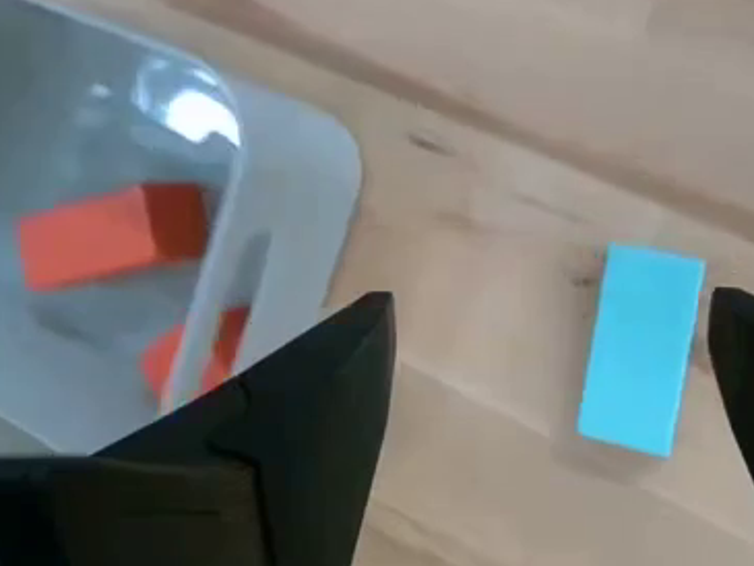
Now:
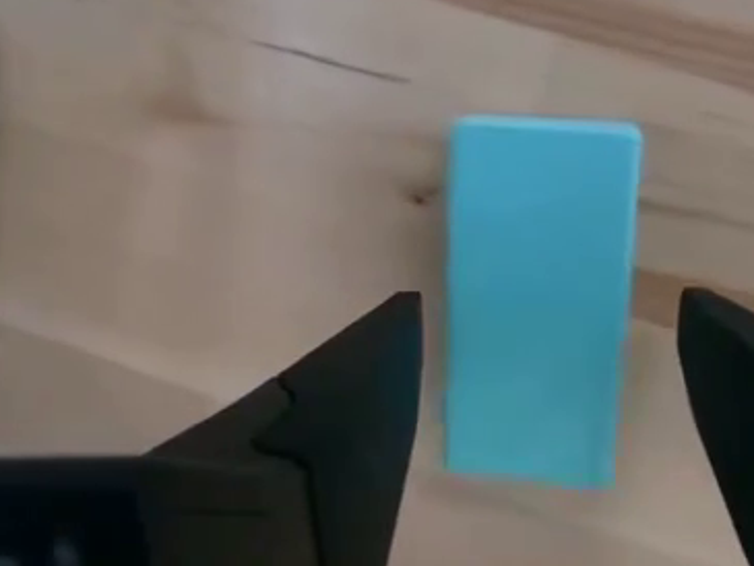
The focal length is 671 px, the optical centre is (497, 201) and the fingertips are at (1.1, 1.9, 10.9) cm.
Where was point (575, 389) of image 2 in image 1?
[654, 395]
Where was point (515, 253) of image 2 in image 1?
[633, 317]
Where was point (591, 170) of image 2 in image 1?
[678, 282]
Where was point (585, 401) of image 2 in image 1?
[659, 402]
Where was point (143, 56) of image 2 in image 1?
[445, 191]
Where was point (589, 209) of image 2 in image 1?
[674, 302]
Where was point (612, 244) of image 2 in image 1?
[684, 322]
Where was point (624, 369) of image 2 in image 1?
[683, 391]
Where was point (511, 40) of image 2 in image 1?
[642, 206]
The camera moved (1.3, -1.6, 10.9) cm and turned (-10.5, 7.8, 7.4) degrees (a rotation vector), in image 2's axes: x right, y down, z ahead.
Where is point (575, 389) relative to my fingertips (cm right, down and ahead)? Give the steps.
Same point in image 1: (654, 395)
Lens distortion: small
Without the rotation = (654, 395) rotated by (10.5, -7.8, -7.4) degrees = (571, 250)
Disparity in y = 250 - 389 = -139 px
Pixels from centre = 250 - 201 = 49 px
Depth = (focal length × move down - pixels from centre × move ahead) / disparity = (671 × (-1.6) - 49 × 10.9) / (-139) = (-1073.6 - 534.1) / (-139) = -1607.7 / (-139) = 11.6 cm
Right of the camera = (x - centre x) × depth / focal length = (575 - 497) × 11.6 / 671 = 1.3 cm
Down from the camera = (y - centre y) × depth / focal length = (389 - 201) × 11.6 / 671 = 3.3 cm
Offset = (right, down, depth) - fingertips = (1.3, 3.3, 11.6) - (1.1, 1.9, 10.9) = (0.2, 1.4, 0.7) cm
Between the fingers? maybe
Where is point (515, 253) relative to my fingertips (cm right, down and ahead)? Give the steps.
Same point in image 1: (633, 317)
Lens distortion: small
Without the rotation = (633, 317) rotated by (10.5, -7.8, -7.4) degrees = (544, 180)
Disparity in y = 180 - 253 = -73 px
Pixels from centre = 180 - 201 = -21 px
Depth = (focal length × move down - pixels from centre × move ahead) / disparity = (671 × (-1.6) - (-21) × 10.9) / (-73) = (-1073.6 - (-228.9)) / (-73) = -844.7 / (-73) = 11.6 cm
Right of the camera = (x - centre x) × depth / focal length = (515 - 497) × 11.6 / 671 = 0.3 cm
Down from the camera = (y - centre y) × depth / focal length = (253 - 201) × 11.6 / 671 = 0.9 cm
Offset = (right, down, depth) - fingertips = (0.3, 0.9, 11.6) - (1.1, 1.9, 10.9) = (-0.8, -1.0, 0.7) cm
Between the fingers? maybe
